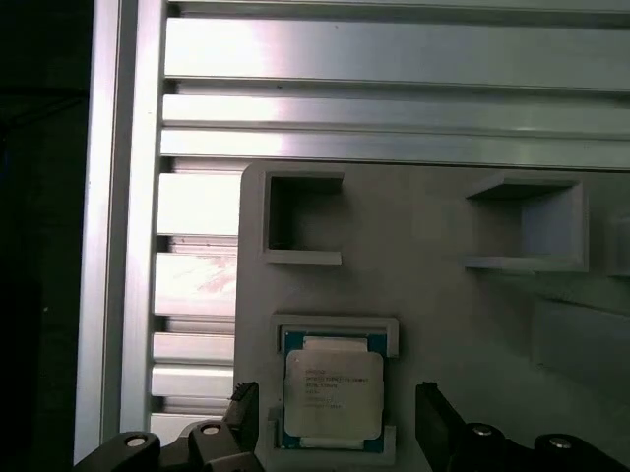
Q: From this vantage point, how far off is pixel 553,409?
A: 184mm.
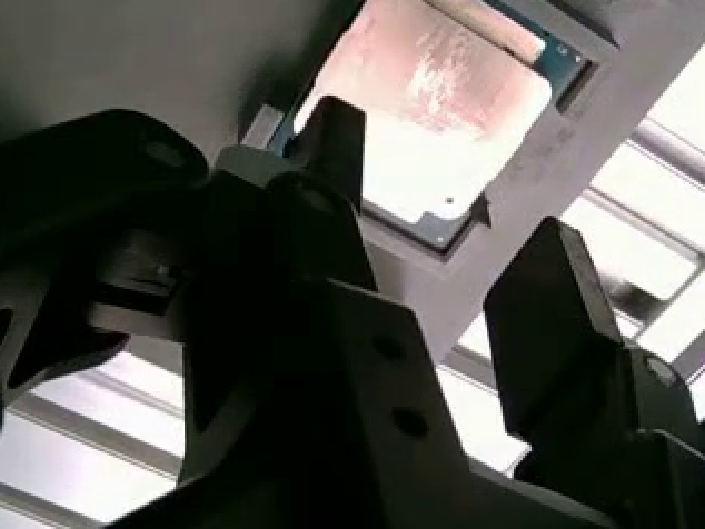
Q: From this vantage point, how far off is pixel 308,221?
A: 116mm.
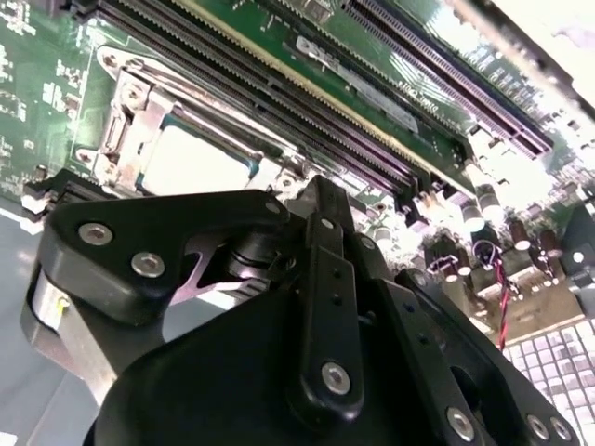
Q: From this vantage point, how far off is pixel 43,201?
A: 176mm.
